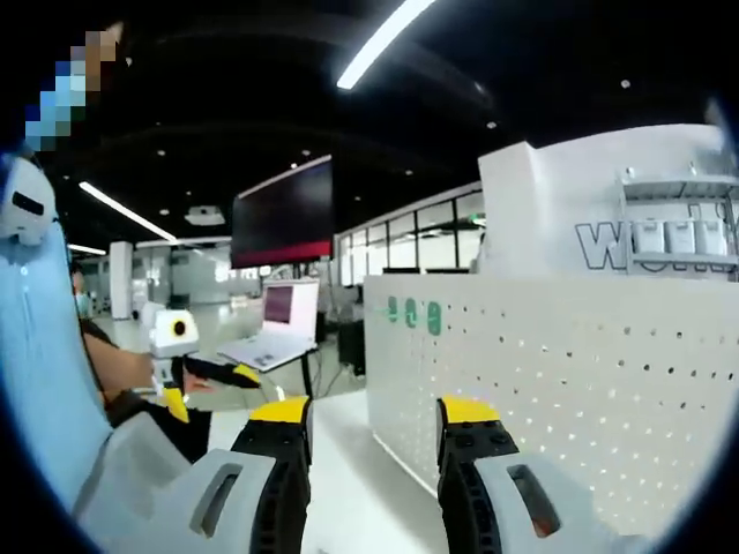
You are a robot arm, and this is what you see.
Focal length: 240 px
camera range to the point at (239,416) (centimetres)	53
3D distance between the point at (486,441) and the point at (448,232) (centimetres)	427
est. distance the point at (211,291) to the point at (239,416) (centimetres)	496
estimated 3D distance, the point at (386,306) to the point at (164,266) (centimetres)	594
